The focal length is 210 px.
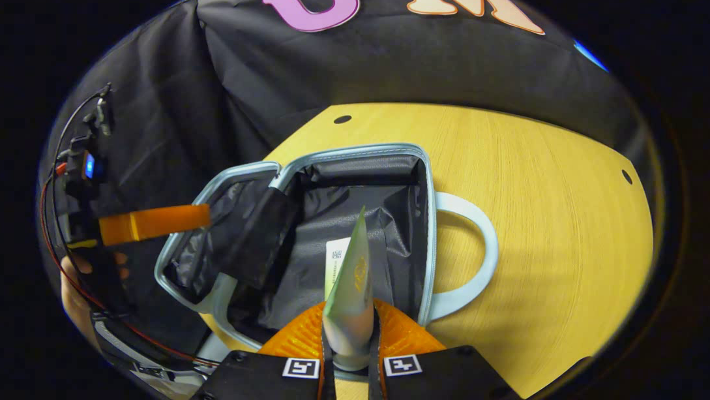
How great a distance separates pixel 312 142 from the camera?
536 millimetres

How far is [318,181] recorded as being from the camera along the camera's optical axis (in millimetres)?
366

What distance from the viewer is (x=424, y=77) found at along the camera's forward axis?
452mm

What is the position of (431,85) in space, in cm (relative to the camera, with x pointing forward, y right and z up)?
(46.6, 20.9, 35.5)

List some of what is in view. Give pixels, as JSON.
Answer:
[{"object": "open suitcase", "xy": [424, 233]}, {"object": "tube", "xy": [351, 291]}]

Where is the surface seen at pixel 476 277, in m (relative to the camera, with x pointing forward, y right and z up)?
(0.177, 0.126, -0.088)

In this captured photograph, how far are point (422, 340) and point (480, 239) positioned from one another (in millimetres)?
207

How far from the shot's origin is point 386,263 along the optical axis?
0.831 ft

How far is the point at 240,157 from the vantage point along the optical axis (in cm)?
76.4

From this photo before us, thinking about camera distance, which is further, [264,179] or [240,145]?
[240,145]

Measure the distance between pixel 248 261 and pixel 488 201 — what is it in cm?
35.3

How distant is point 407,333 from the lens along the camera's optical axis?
8.8 centimetres

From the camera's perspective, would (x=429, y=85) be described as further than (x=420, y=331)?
Yes

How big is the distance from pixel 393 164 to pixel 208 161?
719mm

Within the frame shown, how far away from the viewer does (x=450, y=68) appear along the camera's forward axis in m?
0.394

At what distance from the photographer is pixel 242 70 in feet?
1.822

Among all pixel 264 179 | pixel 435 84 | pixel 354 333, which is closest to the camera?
pixel 354 333

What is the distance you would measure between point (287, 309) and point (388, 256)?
0.524 ft
